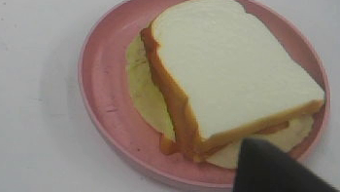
Question: Left of the end effector or right of it, where's the round pink plate seen at (x=105, y=77)?
Answer: Right

